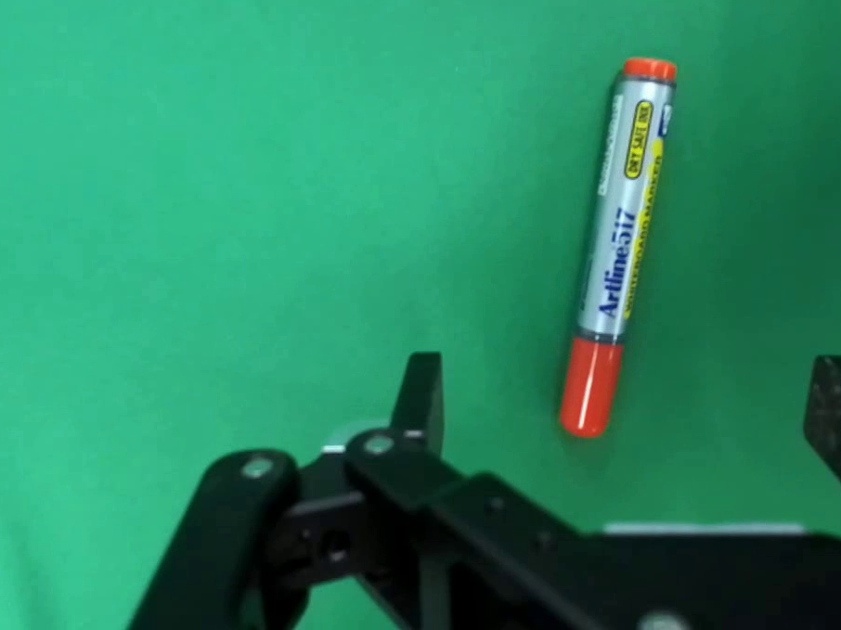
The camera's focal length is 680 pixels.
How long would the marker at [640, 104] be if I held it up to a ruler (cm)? 12.7 cm
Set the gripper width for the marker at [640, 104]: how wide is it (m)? 0.017 m
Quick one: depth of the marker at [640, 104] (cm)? 21.2 cm
